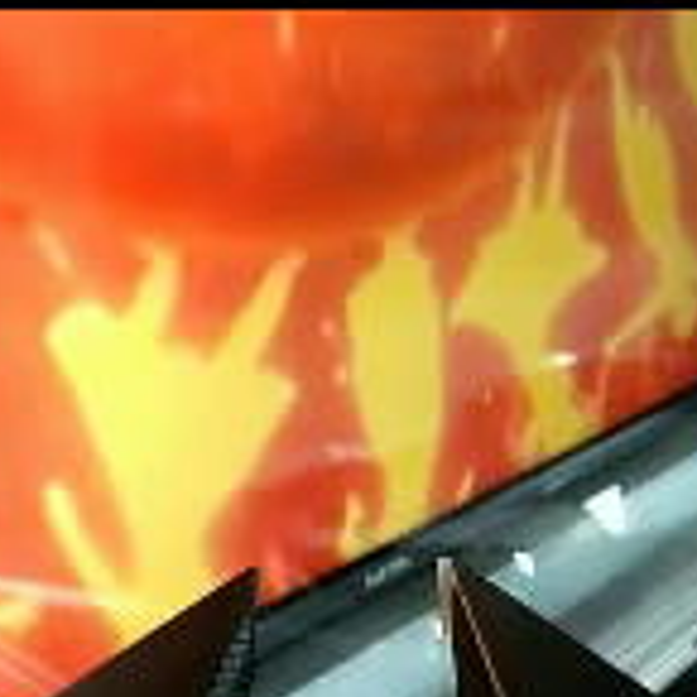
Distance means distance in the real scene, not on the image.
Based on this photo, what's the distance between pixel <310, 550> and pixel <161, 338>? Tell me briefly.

About 4.6in apart.

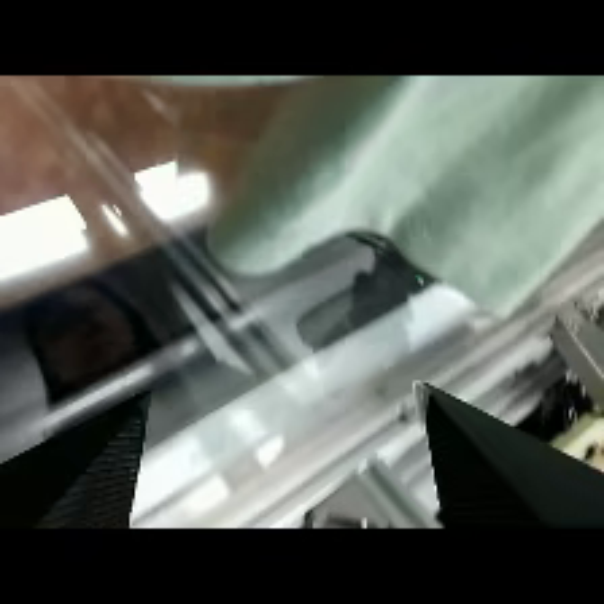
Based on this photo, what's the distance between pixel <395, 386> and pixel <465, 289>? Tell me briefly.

About 2.6in apart.

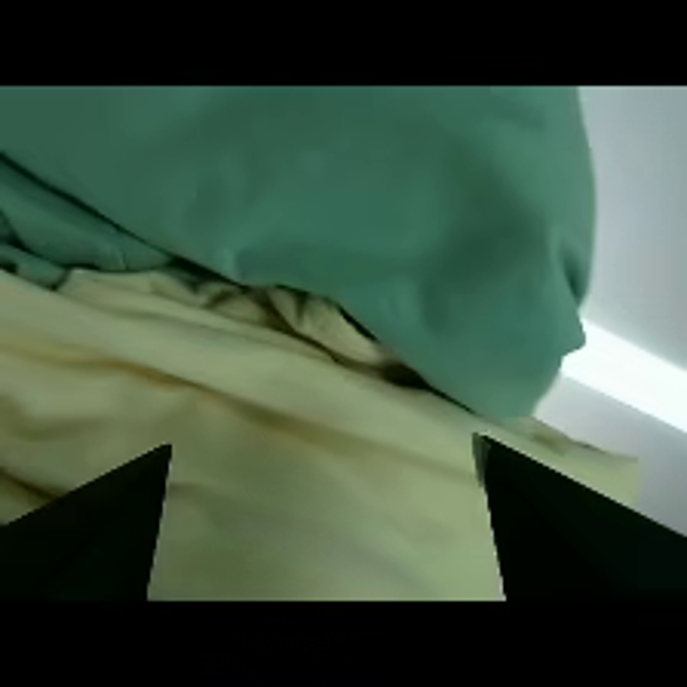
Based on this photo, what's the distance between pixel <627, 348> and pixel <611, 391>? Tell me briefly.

About 0.7in apart.

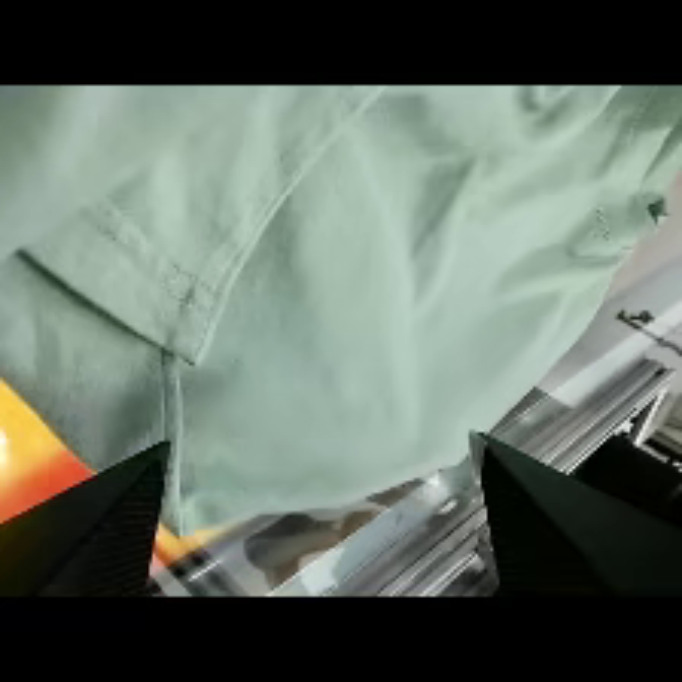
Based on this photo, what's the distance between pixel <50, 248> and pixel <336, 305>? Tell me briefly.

About 4.0in apart.

